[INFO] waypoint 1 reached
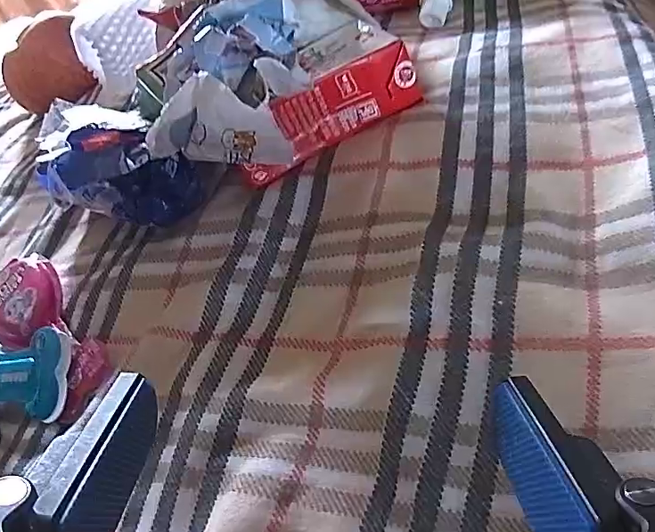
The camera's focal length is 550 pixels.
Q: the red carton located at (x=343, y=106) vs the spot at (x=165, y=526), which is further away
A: The red carton located at (x=343, y=106)
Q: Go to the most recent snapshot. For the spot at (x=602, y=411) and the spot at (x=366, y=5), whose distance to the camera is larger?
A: The spot at (x=366, y=5)
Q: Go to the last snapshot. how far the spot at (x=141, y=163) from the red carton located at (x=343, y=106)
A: 8.5 centimeters
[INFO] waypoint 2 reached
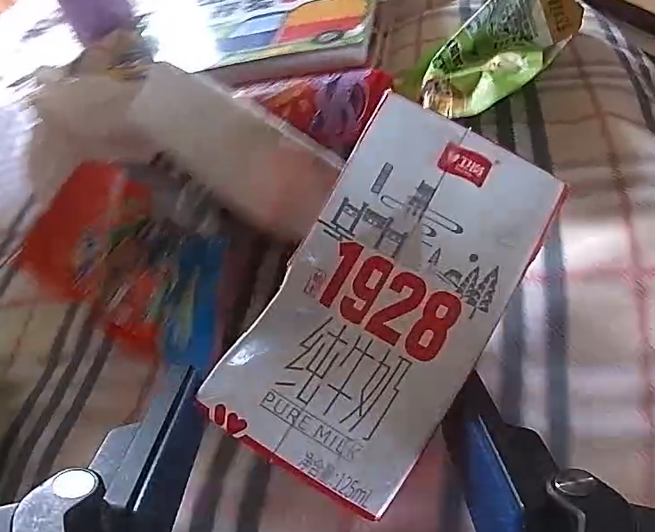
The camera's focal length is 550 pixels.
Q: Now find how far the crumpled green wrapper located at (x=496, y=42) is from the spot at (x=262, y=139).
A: 12.3 centimeters
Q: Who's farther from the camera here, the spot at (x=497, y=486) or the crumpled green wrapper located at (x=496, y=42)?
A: The crumpled green wrapper located at (x=496, y=42)
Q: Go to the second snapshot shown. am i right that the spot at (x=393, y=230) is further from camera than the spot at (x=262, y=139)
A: Nope
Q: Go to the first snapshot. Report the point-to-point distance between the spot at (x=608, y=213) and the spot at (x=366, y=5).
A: 20.8 centimeters
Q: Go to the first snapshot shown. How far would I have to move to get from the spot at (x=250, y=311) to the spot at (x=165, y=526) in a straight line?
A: 7.9 centimeters
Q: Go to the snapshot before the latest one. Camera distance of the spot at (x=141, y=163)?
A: 20.9 centimeters
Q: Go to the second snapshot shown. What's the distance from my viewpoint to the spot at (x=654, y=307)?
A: 13.8 centimeters
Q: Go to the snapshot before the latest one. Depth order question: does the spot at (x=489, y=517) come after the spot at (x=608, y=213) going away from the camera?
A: Nope
